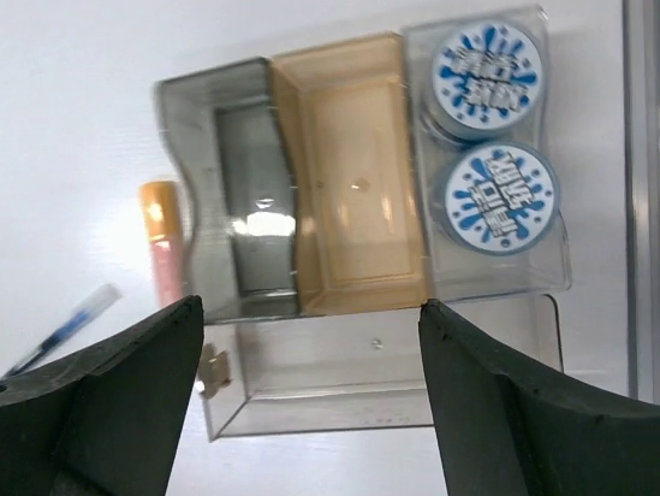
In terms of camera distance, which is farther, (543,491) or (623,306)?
(623,306)

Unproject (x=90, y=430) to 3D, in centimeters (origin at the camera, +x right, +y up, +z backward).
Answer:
(-4.1, -3.1, -8.1)

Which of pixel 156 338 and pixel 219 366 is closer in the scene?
pixel 156 338

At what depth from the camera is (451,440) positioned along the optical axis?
111mm

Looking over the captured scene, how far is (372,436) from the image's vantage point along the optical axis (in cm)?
36.1

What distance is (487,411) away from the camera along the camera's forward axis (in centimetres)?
8.5

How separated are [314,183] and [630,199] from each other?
0.715ft

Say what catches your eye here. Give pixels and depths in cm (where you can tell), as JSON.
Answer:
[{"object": "blue pen", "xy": [59, 335], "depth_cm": 39.9}, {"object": "orange highlighter", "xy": [161, 251], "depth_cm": 36.5}, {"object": "clear brownish container", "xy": [379, 371]}]

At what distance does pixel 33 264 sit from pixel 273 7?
293 mm

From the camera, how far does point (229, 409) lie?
0.355 m

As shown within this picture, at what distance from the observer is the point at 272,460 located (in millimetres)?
377

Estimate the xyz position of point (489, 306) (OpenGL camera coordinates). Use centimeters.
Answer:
(11.4, -4.1, -33.6)

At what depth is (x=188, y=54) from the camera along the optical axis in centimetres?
36.3

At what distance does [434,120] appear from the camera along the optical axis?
0.918 feet

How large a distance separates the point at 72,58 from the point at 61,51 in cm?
1.2

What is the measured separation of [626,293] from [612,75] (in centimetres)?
14.7

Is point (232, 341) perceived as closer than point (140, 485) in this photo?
No

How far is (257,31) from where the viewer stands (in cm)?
35.2
